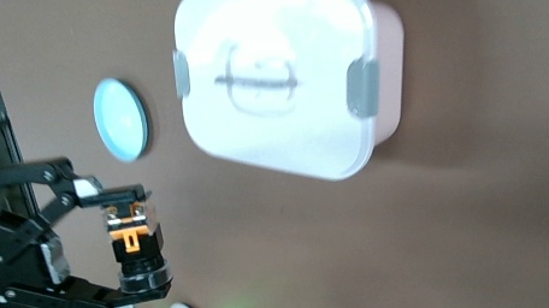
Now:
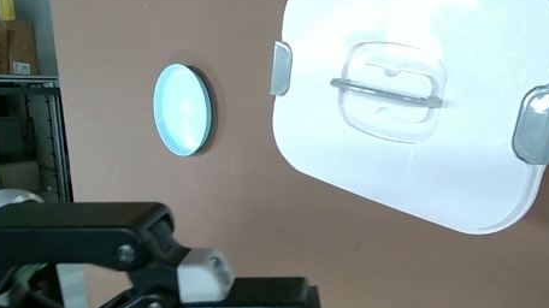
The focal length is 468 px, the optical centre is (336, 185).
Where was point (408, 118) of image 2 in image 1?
[278, 98]
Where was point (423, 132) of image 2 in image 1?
[289, 107]
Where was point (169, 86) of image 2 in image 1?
[105, 100]
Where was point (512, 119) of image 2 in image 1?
[343, 87]
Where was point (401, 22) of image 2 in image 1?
[258, 25]
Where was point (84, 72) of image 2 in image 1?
[29, 100]
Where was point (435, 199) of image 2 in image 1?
[307, 156]
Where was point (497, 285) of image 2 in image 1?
[388, 219]
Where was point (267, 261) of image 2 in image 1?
[216, 238]
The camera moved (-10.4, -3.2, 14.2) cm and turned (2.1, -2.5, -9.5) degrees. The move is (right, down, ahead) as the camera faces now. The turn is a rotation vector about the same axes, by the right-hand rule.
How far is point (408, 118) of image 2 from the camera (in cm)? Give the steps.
Same point in image 1: (278, 98)
Lens distortion: small
Corrected for the turn = (278, 98) rotated by (-2.1, 2.5, 9.5) degrees = (312, 109)
Parallax in x = 312 - 408 = -96 px
Pixels from centre = 312 - 336 = -24 px
Depth = (focal length * move right - pixels from centre * move ahead) / parallax = (468 * (-10.4) - (-24) * 14.2) / (-96) = (-4867.2 - (-340.8)) / (-96) = -4526.4 / (-96) = 47.1 cm
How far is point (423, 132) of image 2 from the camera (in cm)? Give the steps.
Same point in image 1: (289, 107)
Lens distortion: small
Corrected for the turn = (289, 107) rotated by (-2.1, 2.5, 9.5) degrees = (322, 120)
Parallax in x = 322 - 423 = -101 px
Pixels from centre = 322 - 336 = -14 px
Depth = (focal length * move right - pixels from centre * move ahead) / parallax = (468 * (-10.4) - (-14) * 14.2) / (-101) = (-4867.2 - (-198.8)) / (-101) = -4668.4 / (-101) = 46.2 cm
